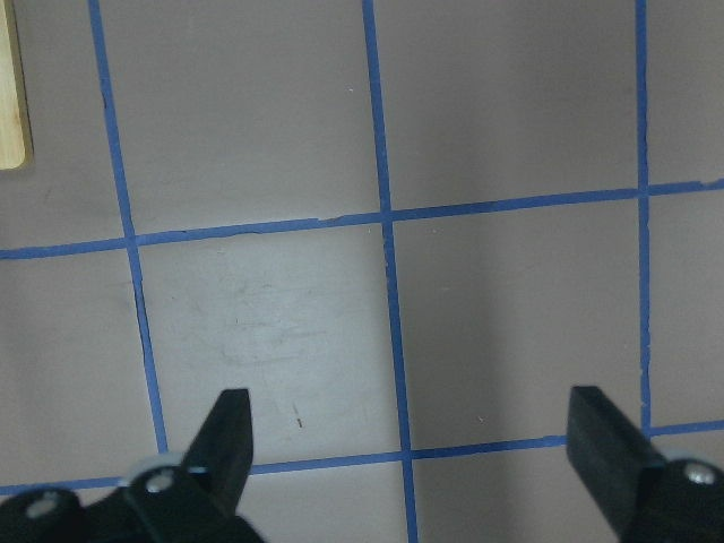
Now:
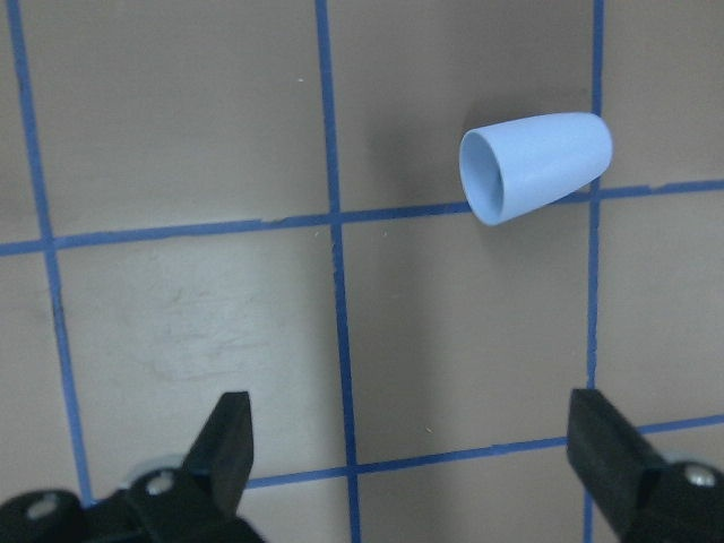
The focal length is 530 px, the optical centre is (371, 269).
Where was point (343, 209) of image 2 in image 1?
[393, 208]
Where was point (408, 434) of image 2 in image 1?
[457, 422]
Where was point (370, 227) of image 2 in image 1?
[420, 224]
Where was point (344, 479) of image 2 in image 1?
[399, 463]
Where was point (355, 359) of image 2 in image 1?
[406, 349]
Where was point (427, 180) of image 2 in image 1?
[474, 178]
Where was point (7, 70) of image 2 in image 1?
[98, 88]
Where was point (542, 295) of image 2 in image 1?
[590, 290]
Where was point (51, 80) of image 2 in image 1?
[134, 96]
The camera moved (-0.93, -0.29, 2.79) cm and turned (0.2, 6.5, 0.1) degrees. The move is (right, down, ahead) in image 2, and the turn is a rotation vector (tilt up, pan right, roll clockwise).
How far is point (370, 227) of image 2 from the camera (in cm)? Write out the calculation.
Match in image 1: (420, 224)
Lens distortion: small
Without the rotation = (420, 224) rotated by (-0.2, -6.5, -0.1) degrees = (360, 226)
Shift in x = 360 - 370 = -10 px
Pixels from centre = 360 - 371 = -11 px
Depth = (focal length * move right - pixels from centre * move ahead) / shift = (530 * (-0.93) - (-11) * 2.79) / (-10) = (-492.9 - (-30.69)) / (-10) = -462.21 / (-10) = 46.2 cm
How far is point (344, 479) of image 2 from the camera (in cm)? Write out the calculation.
Match in image 1: (399, 463)
Lens distortion: small
Without the rotation = (399, 463) rotated by (-0.2, -6.5, -0.1) degrees = (339, 465)
Shift in y = 465 - 479 = -14 px
Pixels from centre = 465 - 269 = 196 px
Depth = (focal length * move down - pixels from centre * move ahead) / shift = (530 * (-0.29) - 196 * 2.79) / (-14) = (-153.7 - 546.84) / (-14) = -700.54 / (-14) = 50.0 cm
